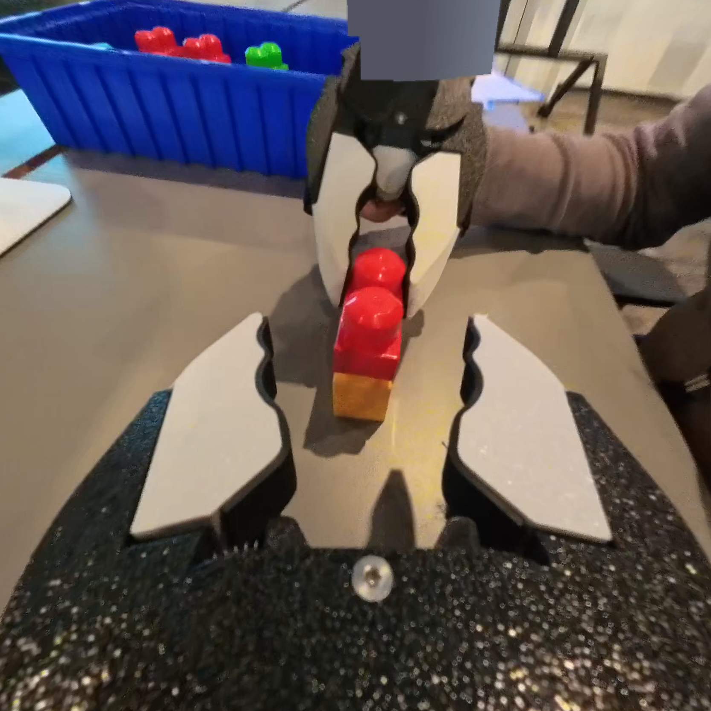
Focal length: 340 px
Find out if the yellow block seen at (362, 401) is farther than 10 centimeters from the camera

Yes

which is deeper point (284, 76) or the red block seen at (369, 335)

Point (284, 76)

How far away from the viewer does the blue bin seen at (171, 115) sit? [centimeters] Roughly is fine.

About 35 centimeters

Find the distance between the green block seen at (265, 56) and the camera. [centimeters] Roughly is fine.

About 40 centimeters

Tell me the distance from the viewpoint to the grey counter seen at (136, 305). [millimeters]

About 260 millimeters

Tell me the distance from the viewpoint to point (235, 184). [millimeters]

About 371 millimeters

